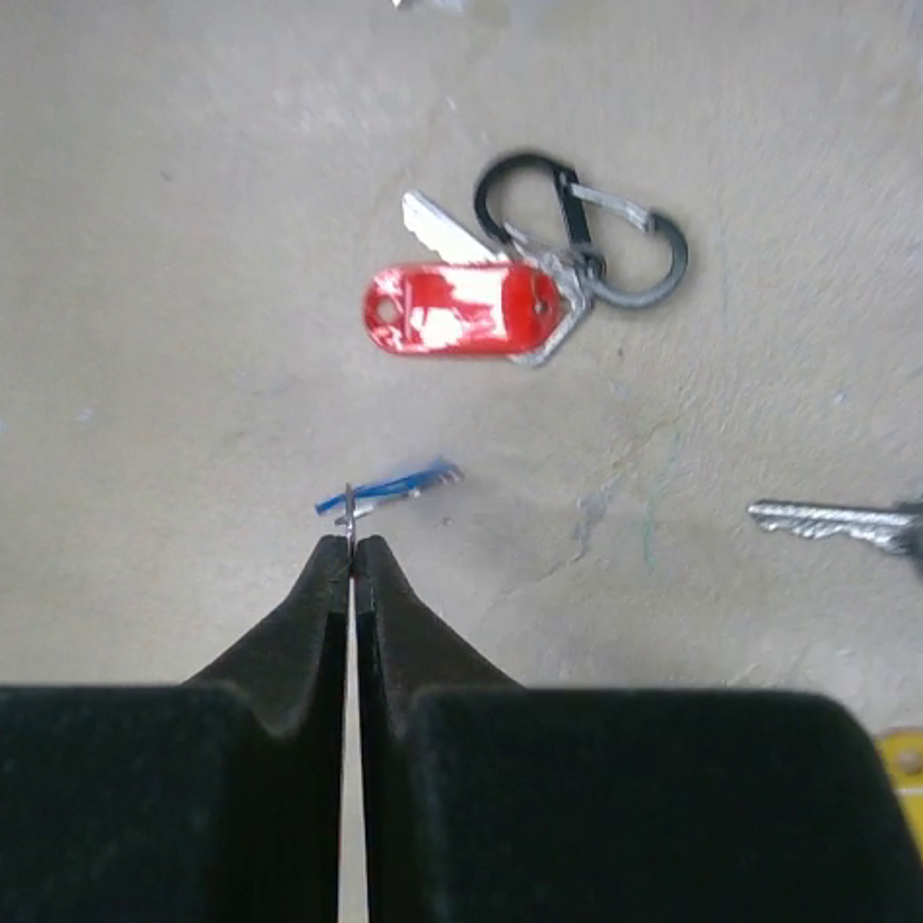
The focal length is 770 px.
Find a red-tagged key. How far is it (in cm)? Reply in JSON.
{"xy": [498, 307], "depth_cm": 18.2}
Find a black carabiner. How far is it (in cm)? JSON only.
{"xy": [512, 162], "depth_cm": 17.8}
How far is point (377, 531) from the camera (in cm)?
20.6
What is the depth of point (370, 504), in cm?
20.5
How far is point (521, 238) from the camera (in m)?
0.178
